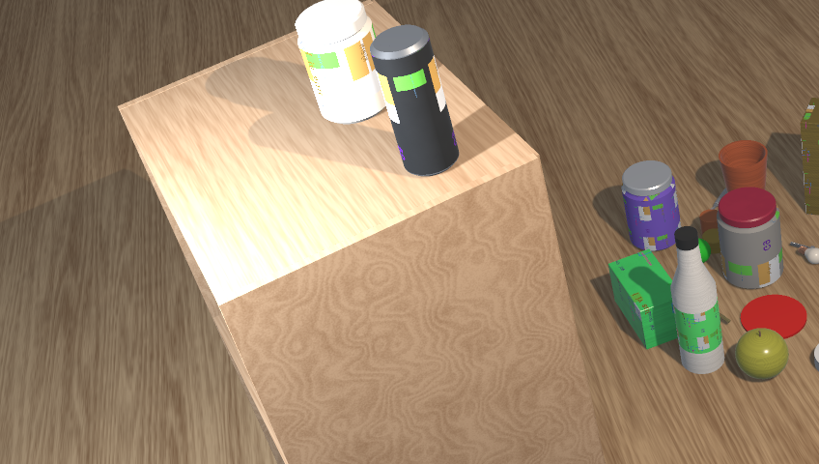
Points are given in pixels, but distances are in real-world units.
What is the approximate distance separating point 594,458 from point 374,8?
1.850 ft

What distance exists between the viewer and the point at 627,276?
1.85 m

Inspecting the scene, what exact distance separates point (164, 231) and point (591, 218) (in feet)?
2.65

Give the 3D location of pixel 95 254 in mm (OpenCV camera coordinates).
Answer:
(-587, 42, 2363)

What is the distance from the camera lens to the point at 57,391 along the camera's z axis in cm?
207.5

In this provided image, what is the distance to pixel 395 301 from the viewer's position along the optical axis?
1.16m

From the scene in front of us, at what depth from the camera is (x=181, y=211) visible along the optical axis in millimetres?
1218

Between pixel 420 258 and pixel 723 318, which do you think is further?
pixel 723 318

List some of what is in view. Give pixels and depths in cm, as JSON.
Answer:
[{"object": "can", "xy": [414, 100], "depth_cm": 110.9}]

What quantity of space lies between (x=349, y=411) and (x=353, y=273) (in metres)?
0.16

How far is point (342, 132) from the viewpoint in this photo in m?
1.26

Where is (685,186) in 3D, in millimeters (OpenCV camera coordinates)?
(459, -76, 2105)

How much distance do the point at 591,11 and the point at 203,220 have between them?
5.280 ft

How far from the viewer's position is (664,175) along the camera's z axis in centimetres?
193.4

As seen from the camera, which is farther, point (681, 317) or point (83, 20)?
point (83, 20)

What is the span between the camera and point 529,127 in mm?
2351

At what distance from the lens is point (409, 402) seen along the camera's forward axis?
1.23 m

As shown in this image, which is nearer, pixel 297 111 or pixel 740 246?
pixel 297 111
